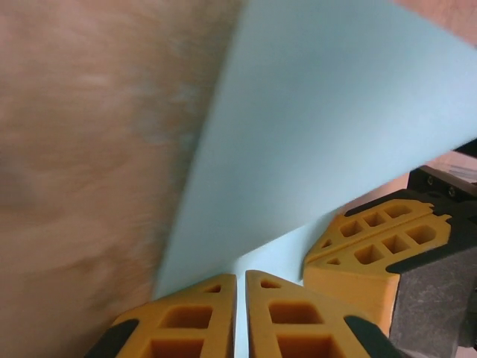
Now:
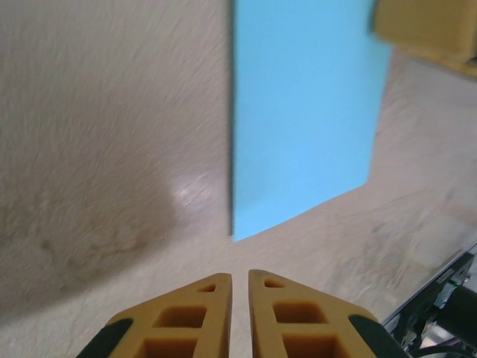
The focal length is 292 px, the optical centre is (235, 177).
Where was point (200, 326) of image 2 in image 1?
on the gripper
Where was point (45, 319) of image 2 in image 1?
out of view
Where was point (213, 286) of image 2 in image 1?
on the gripper
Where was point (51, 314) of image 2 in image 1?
out of view
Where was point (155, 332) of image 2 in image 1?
on the gripper
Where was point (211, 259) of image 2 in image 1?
out of view
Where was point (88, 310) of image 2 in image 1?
out of view
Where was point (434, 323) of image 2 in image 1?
out of view
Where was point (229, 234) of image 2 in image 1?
out of view
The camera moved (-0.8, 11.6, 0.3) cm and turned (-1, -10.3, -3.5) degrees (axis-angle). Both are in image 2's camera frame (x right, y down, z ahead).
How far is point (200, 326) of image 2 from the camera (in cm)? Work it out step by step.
In image 1: it moves with the camera, so can't triangulate
Depth ~ 7.1 cm
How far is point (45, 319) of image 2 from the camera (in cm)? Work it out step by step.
In image 1: out of view, so can't triangulate
Depth ~ 8.7 cm
